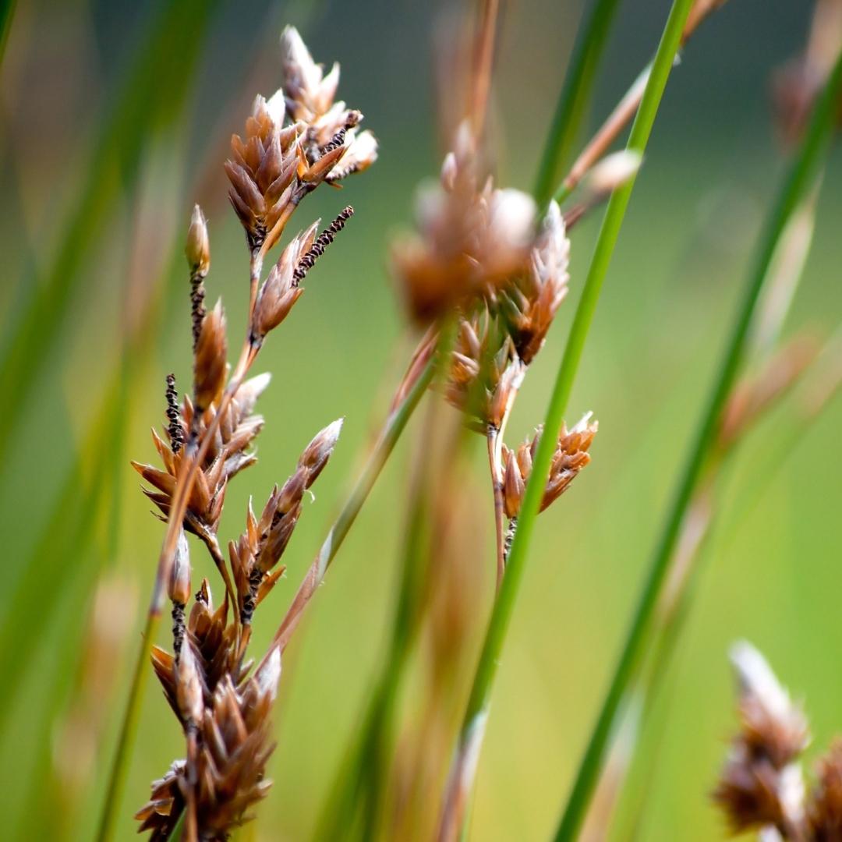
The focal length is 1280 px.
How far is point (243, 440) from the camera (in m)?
0.101
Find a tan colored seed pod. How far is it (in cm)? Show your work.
Location: (539, 288)
Opposite edges: (520, 358), (557, 206)
Apparent span = sqrt((557 - 520)**2 + (358 - 206)**2) = 156 px
Physical span ~ 1.2 cm
Depth = focal length * physical span / apparent span = 1280 * 1.2 / 156 = 9.8 cm
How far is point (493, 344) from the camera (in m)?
0.099
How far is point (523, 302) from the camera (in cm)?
9.8
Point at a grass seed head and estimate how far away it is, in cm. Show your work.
Location: (764, 753)
Opposite edges: (757, 650), (765, 827)
Apparent span = sqrt((765 - 757)**2 + (827 - 650)**2) = 177 px
Physical span ~ 1.6 cm
Depth = focal length * physical span / apparent span = 1280 * 1.6 / 177 = 11.6 cm
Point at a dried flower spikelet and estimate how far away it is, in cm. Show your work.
Location: (462, 238)
Opposite edges: (422, 322), (489, 180)
Apparent span = sqrt((489 - 422)**2 + (322 - 180)**2) = 157 px
Physical span ~ 1.0 cm
Depth = focal length * physical span / apparent span = 1280 * 1.0 / 157 = 8.2 cm
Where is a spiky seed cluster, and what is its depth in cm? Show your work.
Location: (293, 145)
Opposite edges: (249, 245), (335, 64)
Apparent span = sqrt((335 - 249)**2 + (245 - 64)**2) = 200 px
Physical span ~ 1.5 cm
Depth = focal length * physical span / apparent span = 1280 * 1.5 / 200 = 9.6 cm
